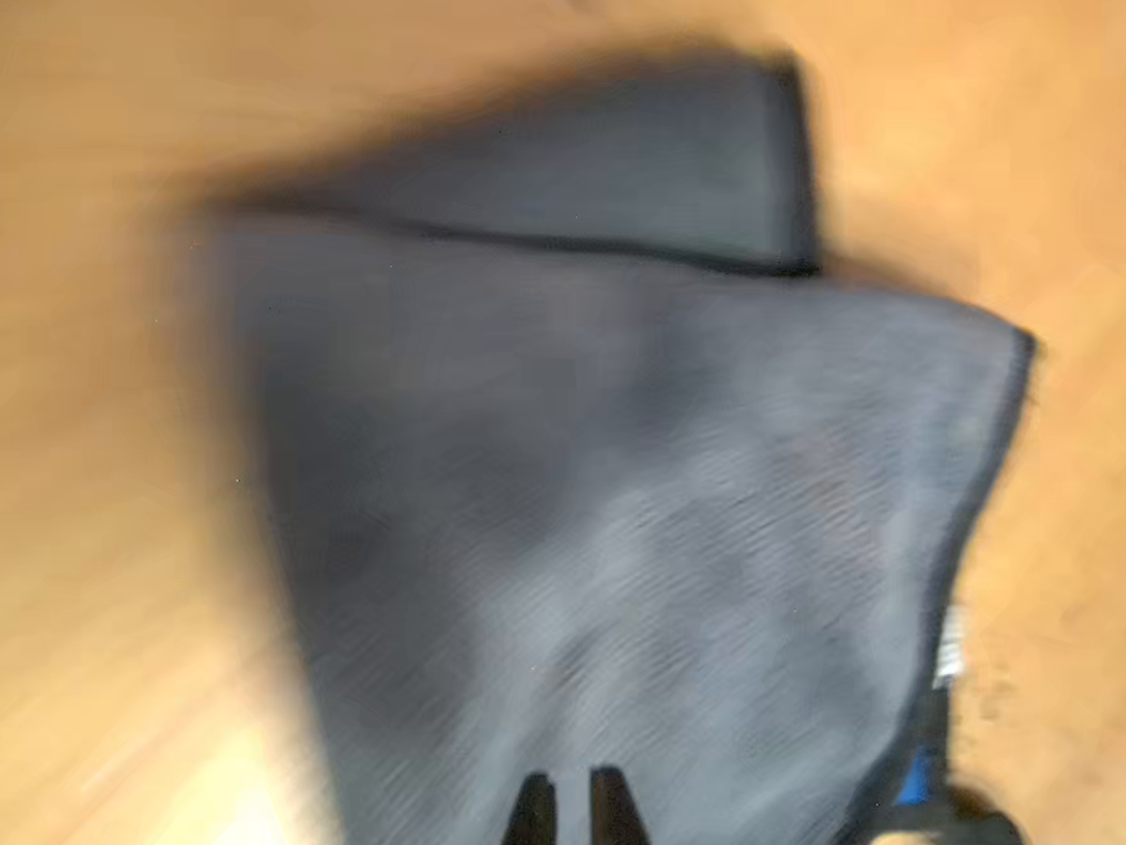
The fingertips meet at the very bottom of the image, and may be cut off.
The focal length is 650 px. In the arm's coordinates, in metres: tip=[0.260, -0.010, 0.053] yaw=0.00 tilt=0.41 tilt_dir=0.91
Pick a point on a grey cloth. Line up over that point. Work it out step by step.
Grey cloth: pixel (620, 463)
Spot straight below the gripper: (488, 648)
Error right in the image ≈ 0.025 m
Error up in the image ≈ 0.040 m
Image right, in the arm's axes = (cos(yaw), sin(yaw)) = (cos(0.00), sin(0.00)) = (1.000, 0.000)
Image up, in the arm's axes = (-sin(yaw), cos(yaw)) = (0.000, 1.000)
Move = error right * image right + error up * image up = 0.025 * (1.000, 0.000) + 0.040 * (0.000, 1.000) = (0.025, 0.040) m
New position = tip + move = (0.260, -0.010) + (0.025, 0.040) = (0.285, 0.030) m
Distance to move = sqrt(0.025^2 + 0.040^2) = 0.047 m
Lined up before moving (within 0.02 m)? 0.047 >= 0.02, so no
